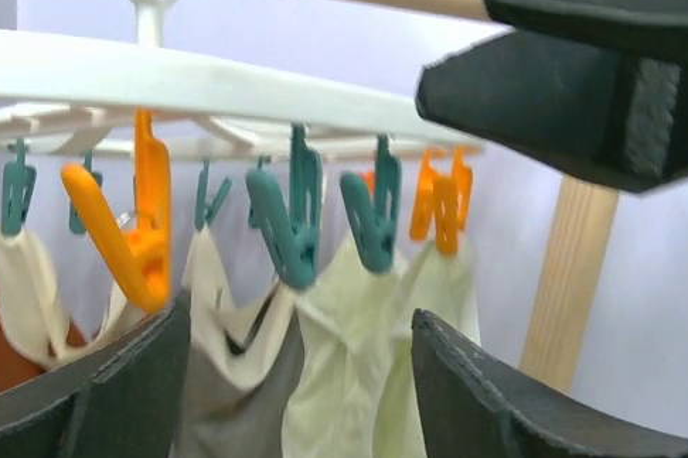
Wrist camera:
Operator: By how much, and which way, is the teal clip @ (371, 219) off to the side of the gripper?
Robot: right 28 millimetres
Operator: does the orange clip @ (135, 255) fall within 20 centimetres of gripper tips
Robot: yes
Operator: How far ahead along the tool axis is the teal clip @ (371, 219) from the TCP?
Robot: 90 millimetres
